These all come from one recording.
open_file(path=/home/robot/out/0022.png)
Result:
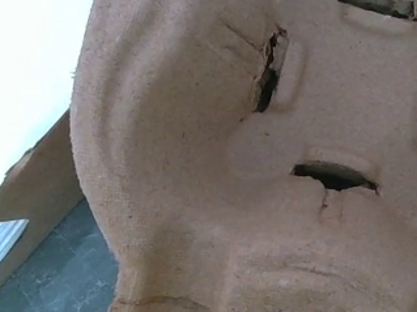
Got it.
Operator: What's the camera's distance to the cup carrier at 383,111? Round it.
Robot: 0.12 m
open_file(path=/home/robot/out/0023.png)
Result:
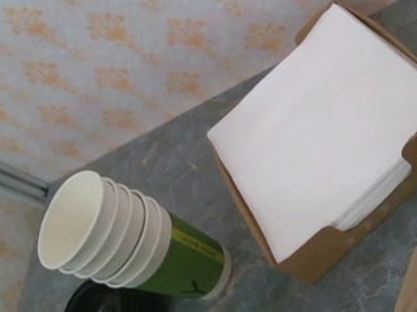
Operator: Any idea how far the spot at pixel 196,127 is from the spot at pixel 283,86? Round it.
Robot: 0.20 m
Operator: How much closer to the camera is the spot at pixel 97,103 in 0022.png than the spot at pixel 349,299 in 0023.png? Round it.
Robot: 0.33 m
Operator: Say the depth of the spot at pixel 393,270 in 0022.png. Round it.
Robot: 0.09 m
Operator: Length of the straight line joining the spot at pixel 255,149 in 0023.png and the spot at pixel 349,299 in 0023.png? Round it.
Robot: 0.18 m
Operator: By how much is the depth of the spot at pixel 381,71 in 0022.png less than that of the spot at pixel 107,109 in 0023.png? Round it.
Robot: 0.66 m
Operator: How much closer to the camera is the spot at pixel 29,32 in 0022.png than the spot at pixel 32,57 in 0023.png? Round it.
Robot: 0.57 m
